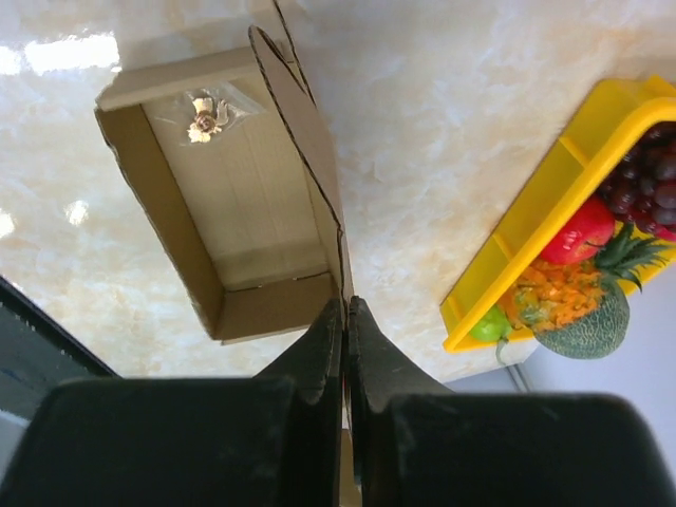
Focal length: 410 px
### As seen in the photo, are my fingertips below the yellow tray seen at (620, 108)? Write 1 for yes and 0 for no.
1

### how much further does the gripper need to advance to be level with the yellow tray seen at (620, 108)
193 millimeters

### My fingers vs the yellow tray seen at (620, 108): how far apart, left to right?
199 millimeters right

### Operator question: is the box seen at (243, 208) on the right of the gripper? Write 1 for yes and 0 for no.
0

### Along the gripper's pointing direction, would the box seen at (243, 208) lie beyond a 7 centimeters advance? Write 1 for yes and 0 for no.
1

